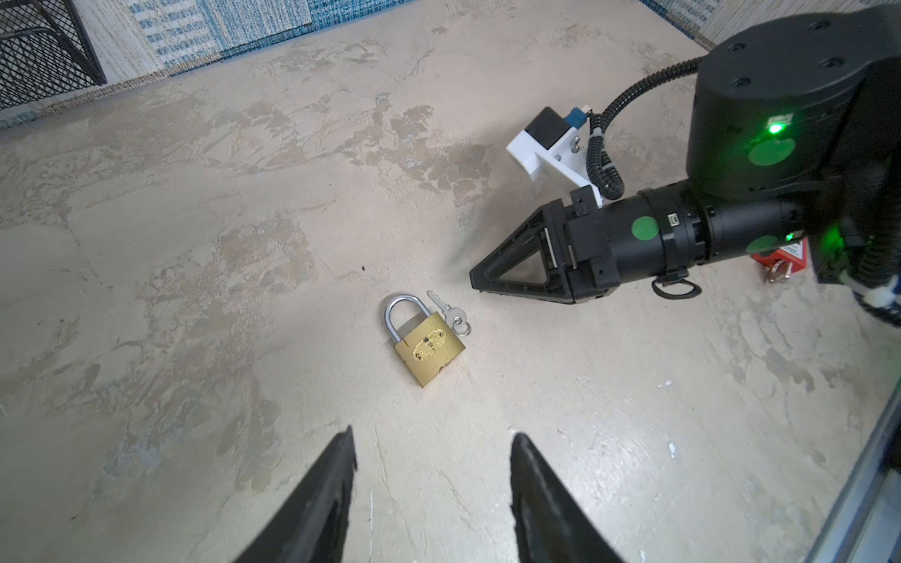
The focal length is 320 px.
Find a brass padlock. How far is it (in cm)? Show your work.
Position in the image: (430, 346)
Endpoints: (396, 351), (442, 318)
Size in pixels = √((442 − 396)² + (351 − 318)²) = 57 px
True size ≈ 4.6 cm
Depth = focal length × true size / size in pixels = 320 × 4.6 / 57 = 25.8 cm
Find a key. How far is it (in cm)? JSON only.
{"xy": [455, 315], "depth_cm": 29.0}
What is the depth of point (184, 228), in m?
0.300
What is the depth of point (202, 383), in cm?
25.0
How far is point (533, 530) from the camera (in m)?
0.081
